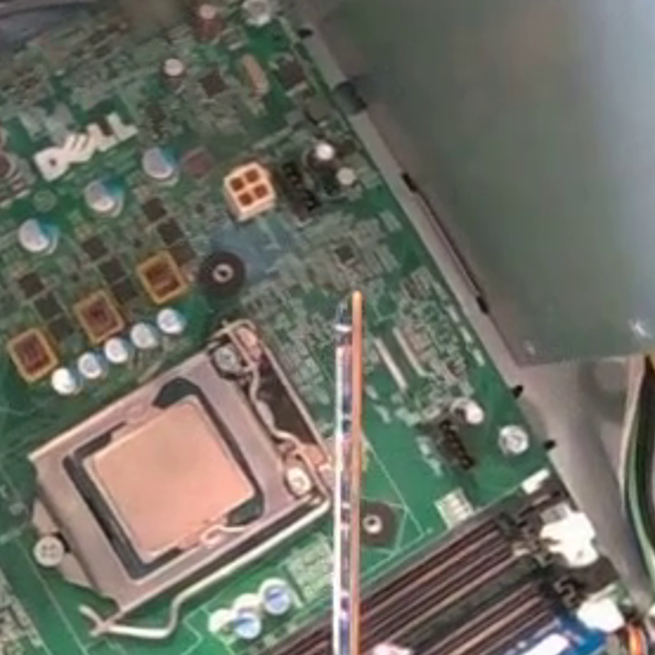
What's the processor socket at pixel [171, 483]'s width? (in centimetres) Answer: 4.7 centimetres or so.
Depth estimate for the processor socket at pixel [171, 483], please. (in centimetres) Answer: That's 23.1 centimetres.
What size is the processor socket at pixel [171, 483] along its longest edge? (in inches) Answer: Roughly 2.7 inches.
